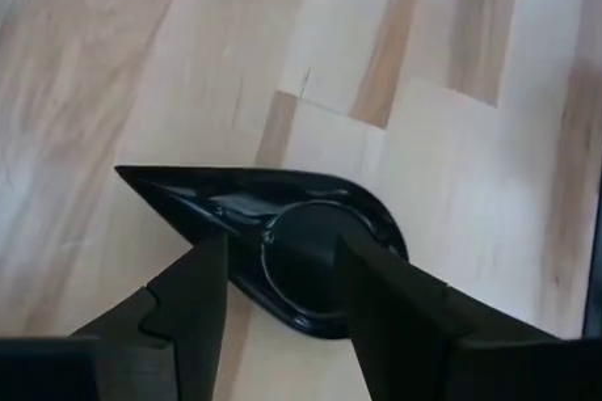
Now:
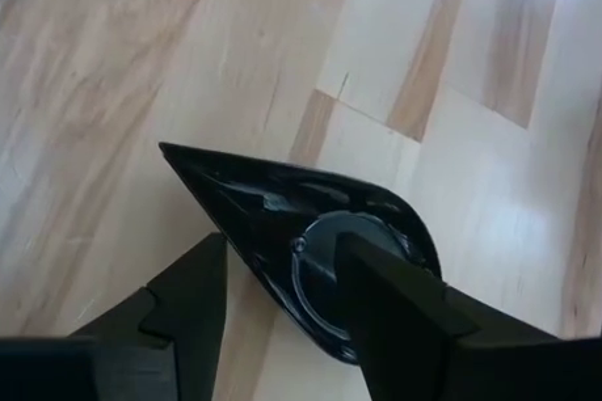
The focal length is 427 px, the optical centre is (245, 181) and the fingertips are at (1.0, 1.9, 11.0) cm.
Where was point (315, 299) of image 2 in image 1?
[288, 287]
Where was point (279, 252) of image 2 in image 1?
[247, 246]
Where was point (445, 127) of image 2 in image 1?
[409, 112]
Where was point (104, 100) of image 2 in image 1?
[83, 121]
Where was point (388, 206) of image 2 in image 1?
[352, 194]
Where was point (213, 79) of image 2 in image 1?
[180, 92]
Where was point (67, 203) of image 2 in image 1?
[58, 212]
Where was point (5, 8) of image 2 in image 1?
out of view
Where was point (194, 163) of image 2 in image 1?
[154, 179]
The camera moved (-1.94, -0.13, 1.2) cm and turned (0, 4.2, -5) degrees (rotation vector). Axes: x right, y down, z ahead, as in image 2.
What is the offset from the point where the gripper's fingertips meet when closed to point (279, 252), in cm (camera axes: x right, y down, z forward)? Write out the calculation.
Same point in image 1: (247, 246)
Lens distortion: small
Corrected for the turn = (247, 246) rotated by (0, -4.2, 5) degrees = (210, 245)
Parallax in x = 210 - 279 = -69 px
Pixels from centre = 210 - 245 = -35 px
Depth = (focal length × move right - pixels from centre × move ahead) / parallax = (427 × (-1.94) - (-35) × 1.2) / (-69) = (-828.38 - (-42)) / (-69) = -786.38 / (-69) = 11.4 cm
Right of the camera = (x - centre x) × depth / focal length = (279 - 245) × 11.4 / 427 = 0.9 cm
Down from the camera = (y - centre y) × depth / focal length = (252 - 181) × 11.4 / 427 = 1.9 cm
From the fingertips = (right, down, depth) - fingertips = (0.9, 1.9, 11.4) - (1.0, 1.9, 11.0) = (-0.1, 0.0, 0.4) cm
Is that point where the fingertips would close? yes
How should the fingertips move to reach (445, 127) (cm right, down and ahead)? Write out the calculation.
Same point in image 1: (409, 112)
Lens distortion: small
Corrected for the turn = (409, 112) rotated by (0, -4.2, 5) degrees = (379, 127)
Parallax in x = 379 - 445 = -66 px
Pixels from centre = 379 - 245 = 134 px
Depth = (focal length × move right - pixels from centre × move ahead) / parallax = (427 × (-1.94) - 134 × 1.2) / (-66) = (-828.38 - 160.8) / (-66) = -989.18 / (-66) = 15.0 cm
Right of the camera = (x - centre x) × depth / focal length = (445 - 245) × 15.0 / 427 = 7.0 cm
Down from the camera = (y - centre y) × depth / focal length = (127 - 181) × 15.0 / 427 = -1.9 cm
From the fingertips = (right, down, depth) - fingertips = (7.0, -1.9, 15.0) - (1.0, 1.9, 11.0) = (6.0, -3.8, 4.0) cm
Is that point where the fingertips would close? no
